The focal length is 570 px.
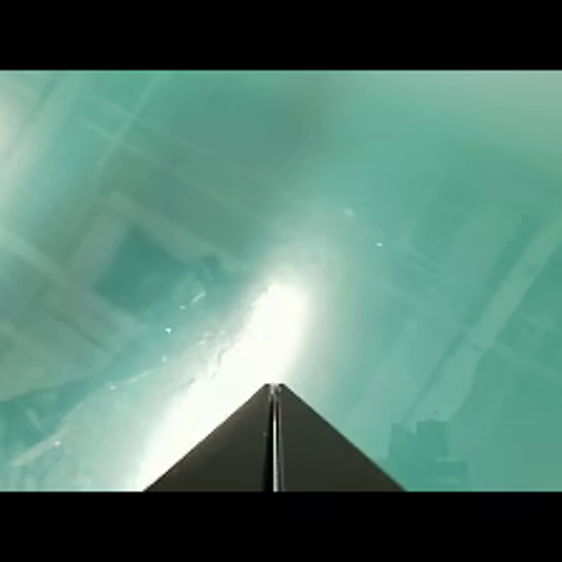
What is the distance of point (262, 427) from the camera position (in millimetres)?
135

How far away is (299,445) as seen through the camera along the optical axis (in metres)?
0.12

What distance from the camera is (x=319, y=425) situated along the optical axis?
0.13 m

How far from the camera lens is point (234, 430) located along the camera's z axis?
132mm

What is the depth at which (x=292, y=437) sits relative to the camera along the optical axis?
0.13 meters

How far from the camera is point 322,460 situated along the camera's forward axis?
0.12m

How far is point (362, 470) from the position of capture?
111 mm
